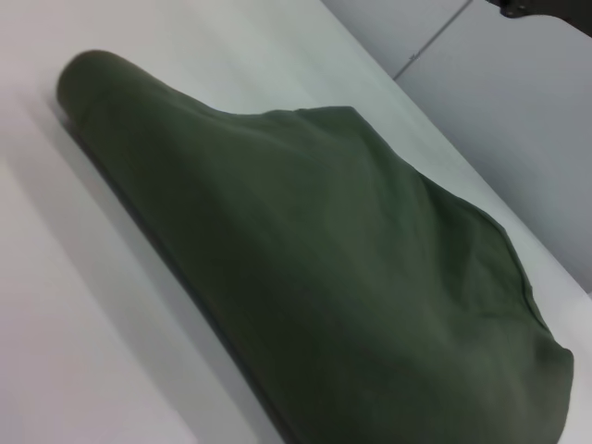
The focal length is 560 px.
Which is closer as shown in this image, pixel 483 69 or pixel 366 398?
pixel 366 398

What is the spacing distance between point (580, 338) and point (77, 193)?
52.2cm

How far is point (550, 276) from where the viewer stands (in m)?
0.646

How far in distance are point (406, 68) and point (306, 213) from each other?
0.611m

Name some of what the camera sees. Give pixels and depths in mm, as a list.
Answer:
- shirt (333, 259): 210 mm

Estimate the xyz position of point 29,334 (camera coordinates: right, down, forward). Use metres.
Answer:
(-0.073, 0.030, 0.160)

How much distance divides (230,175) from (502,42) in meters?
0.630

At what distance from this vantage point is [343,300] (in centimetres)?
19.5

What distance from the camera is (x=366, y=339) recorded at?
0.188 metres

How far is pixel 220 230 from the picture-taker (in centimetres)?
20.3

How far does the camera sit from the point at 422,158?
23.05 inches

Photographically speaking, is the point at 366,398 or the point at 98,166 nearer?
the point at 366,398

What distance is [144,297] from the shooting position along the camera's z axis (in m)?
0.198

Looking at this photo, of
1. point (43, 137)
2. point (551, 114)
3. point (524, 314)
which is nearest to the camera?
point (43, 137)

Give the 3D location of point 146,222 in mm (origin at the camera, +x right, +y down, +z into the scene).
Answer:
(-56, -1, 220)

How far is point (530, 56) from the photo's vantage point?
28.28 inches

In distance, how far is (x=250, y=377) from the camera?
0.207m

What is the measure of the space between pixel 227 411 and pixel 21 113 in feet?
0.444
